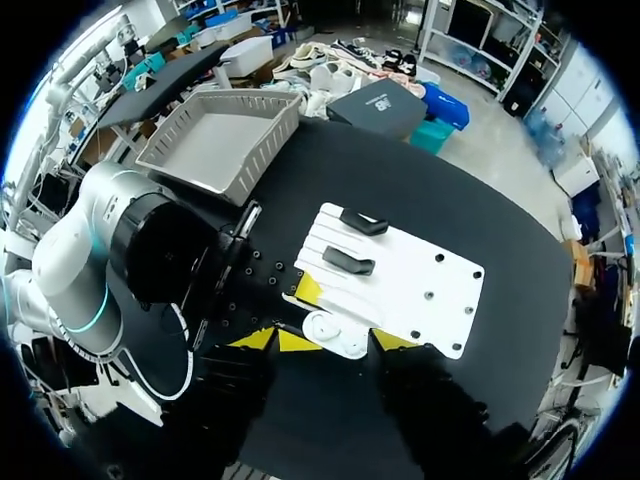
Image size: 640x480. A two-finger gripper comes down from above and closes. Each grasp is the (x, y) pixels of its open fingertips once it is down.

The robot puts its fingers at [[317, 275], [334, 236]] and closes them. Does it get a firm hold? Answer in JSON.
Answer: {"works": false, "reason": "blocked"}

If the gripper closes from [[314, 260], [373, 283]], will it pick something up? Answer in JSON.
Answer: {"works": false, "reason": "blocked"}

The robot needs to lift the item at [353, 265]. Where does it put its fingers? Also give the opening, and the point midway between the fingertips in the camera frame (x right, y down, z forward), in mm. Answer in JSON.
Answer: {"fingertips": [[320, 252], [374, 275]], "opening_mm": 83, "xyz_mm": [32, 18, 292]}

